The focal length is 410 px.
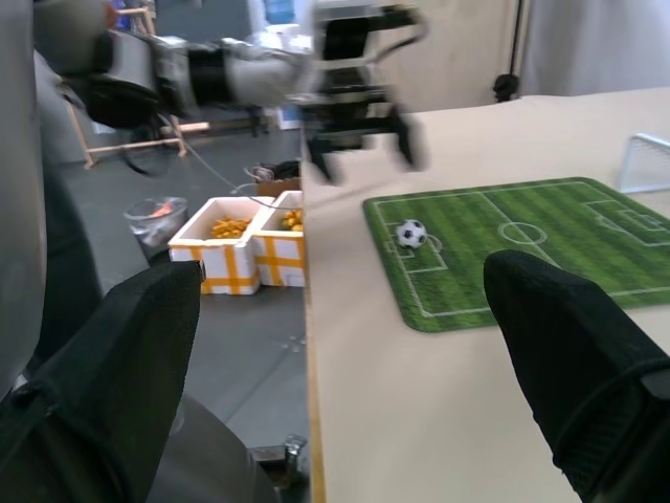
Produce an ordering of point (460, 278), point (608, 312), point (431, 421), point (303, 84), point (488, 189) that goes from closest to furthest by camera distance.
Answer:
point (608, 312) → point (431, 421) → point (460, 278) → point (303, 84) → point (488, 189)

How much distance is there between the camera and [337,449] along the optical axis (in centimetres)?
18.2

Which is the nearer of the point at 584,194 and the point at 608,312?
the point at 608,312

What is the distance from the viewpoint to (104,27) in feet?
1.042

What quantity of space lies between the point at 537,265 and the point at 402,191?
0.349 metres

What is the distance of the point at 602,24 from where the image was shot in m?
1.044

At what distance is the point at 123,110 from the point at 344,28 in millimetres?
203

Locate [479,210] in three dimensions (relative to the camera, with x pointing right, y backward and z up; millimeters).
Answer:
(137, -373, 36)

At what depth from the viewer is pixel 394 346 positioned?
23.5cm

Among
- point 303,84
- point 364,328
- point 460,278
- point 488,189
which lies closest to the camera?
point 364,328

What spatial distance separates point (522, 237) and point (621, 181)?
14.5cm

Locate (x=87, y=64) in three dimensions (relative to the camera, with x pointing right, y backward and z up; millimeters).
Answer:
(-189, -320, 145)

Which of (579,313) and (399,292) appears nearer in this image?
(579,313)

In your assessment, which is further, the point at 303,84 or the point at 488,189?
the point at 488,189

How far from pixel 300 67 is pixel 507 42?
3.422 ft

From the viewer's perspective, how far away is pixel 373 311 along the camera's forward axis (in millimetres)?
263

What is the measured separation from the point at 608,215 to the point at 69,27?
44.6cm

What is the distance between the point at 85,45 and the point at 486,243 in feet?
1.124

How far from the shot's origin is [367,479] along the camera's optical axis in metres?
0.168

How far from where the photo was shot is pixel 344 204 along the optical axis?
16.08 inches

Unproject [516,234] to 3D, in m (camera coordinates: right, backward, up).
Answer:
(0.151, -0.330, 0.012)

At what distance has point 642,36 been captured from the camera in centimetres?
93.5

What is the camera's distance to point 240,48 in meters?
0.367
